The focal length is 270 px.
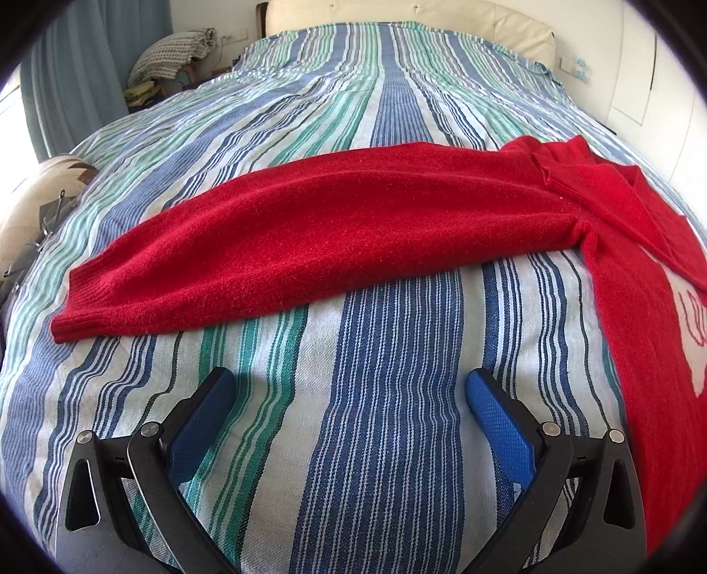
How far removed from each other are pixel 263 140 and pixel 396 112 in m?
0.160

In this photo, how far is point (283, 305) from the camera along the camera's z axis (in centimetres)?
10.4

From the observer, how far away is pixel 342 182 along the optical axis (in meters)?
0.128

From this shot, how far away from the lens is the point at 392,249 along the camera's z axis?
11.1 centimetres

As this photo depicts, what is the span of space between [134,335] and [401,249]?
128 mm

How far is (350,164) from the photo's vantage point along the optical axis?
15.0 centimetres

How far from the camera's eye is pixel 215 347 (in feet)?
0.314

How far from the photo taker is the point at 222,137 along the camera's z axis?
0.746 ft

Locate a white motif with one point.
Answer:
(700,348)

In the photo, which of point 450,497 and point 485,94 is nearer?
point 450,497

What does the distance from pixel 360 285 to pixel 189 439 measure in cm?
8.3

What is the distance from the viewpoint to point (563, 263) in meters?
0.118

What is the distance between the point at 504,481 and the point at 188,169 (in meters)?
0.279

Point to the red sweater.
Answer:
[619,230]

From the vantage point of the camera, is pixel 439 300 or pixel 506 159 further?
pixel 506 159

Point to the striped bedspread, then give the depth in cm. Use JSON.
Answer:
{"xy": [379, 441], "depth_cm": 7.4}

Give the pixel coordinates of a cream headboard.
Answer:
(410, 13)

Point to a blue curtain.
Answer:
(74,74)

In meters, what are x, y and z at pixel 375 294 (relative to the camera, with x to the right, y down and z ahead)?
(0.010, 0.000, 0.107)

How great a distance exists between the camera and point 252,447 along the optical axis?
2.95 inches

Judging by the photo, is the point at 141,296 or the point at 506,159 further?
the point at 506,159

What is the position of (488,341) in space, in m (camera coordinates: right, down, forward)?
(0.053, 0.018, 0.094)
